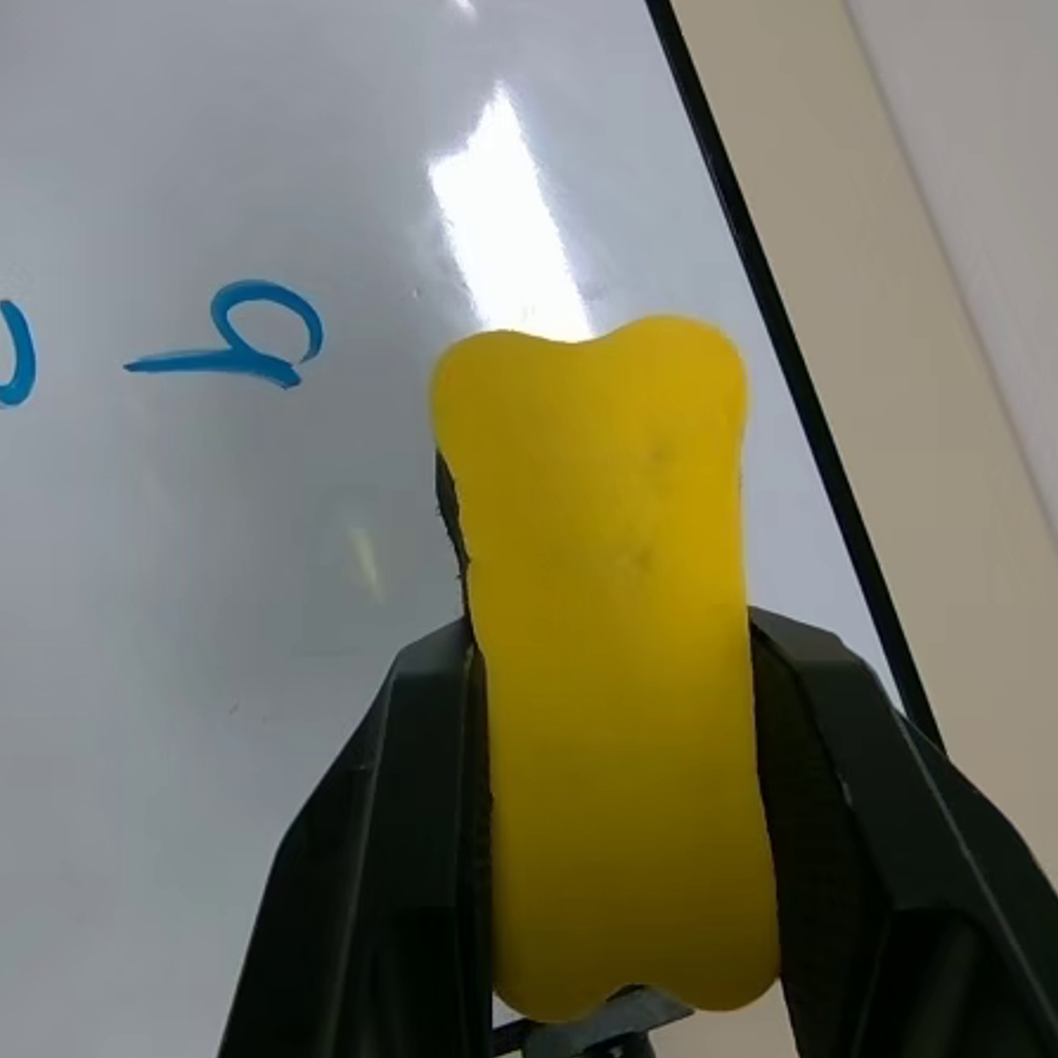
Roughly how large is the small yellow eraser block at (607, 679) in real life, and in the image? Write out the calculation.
Physical size ≈ 5.7 cm
Endpoints: (584, 344), (629, 984)
Size in the image = √((629 - 584)² + (984 - 344)²) = 642 px
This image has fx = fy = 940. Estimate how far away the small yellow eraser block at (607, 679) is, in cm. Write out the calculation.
Depth = focal length · physical size / size in the image = 940 · 5.7 / 642 = 8.3 cm
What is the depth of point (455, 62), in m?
0.195
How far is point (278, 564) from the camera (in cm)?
19.1
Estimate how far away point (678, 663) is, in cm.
8.1
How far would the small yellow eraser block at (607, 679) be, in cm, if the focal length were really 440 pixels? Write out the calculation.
Depth = focal length · physical size / size in the image = 440 · 5.7 / 642 = 3.9 cm
